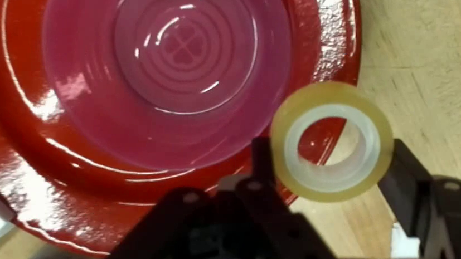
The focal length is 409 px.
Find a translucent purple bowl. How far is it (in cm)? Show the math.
Location: (184, 48)
Edge pixels: (42, 45), (291, 45)
Span in pixels = 291 - 42 = 249 px
Actual span ≈ 14.8 cm
Depth = focal length * actual span / span in pixels = 409 * 14.8 / 249 = 24.3 cm
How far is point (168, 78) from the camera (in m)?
0.241
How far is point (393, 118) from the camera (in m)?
0.244
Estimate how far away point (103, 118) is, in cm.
25.0
